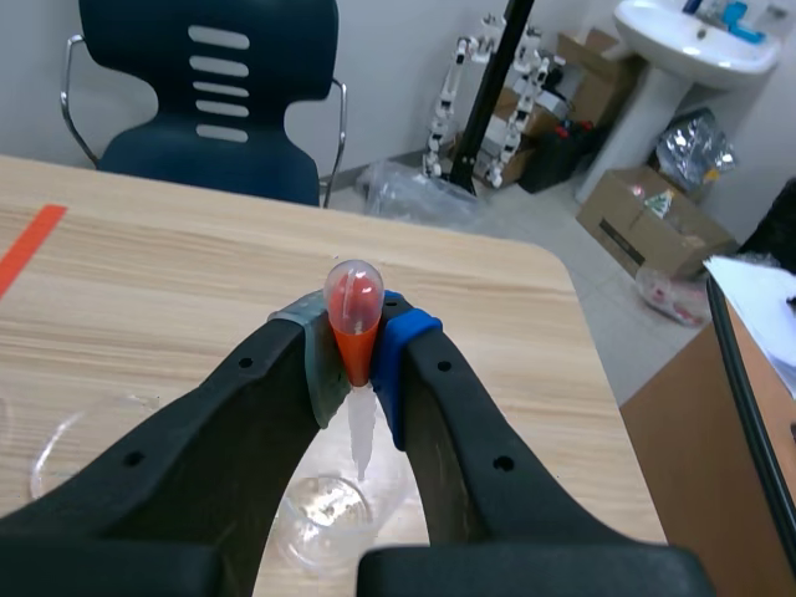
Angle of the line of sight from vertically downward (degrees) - 44 degrees
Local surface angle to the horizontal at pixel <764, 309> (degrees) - 2 degrees
